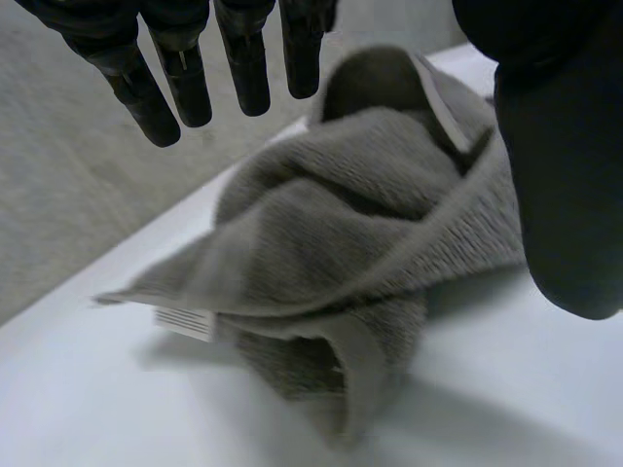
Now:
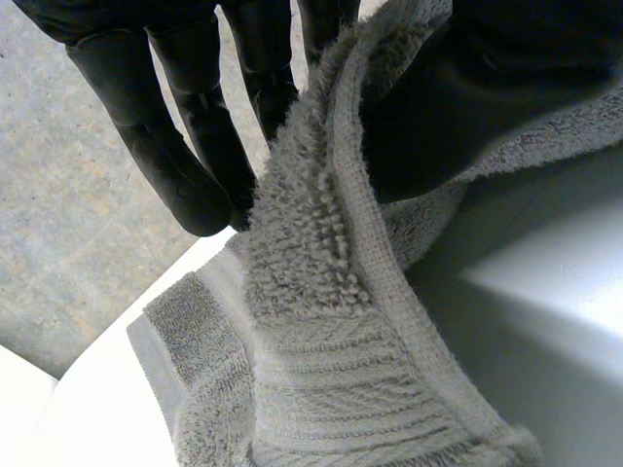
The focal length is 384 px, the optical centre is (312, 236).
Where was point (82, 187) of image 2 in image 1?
out of view
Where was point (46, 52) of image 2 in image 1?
out of view
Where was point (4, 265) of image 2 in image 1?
out of view
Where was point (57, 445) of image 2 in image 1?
out of view
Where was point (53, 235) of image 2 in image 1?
out of view
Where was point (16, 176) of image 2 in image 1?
out of view
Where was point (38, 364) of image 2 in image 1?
out of view
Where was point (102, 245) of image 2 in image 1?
out of view
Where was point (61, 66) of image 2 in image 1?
out of view
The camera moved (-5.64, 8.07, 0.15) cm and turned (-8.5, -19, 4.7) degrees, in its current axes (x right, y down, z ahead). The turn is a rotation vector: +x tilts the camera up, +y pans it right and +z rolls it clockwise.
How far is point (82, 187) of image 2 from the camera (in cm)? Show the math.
Match in image 1: out of view, so can't triangulate
Depth by eye ≈ 58.6 cm
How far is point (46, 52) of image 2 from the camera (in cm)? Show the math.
Match in image 1: out of view, so can't triangulate
Depth by eye ≈ 53.8 cm
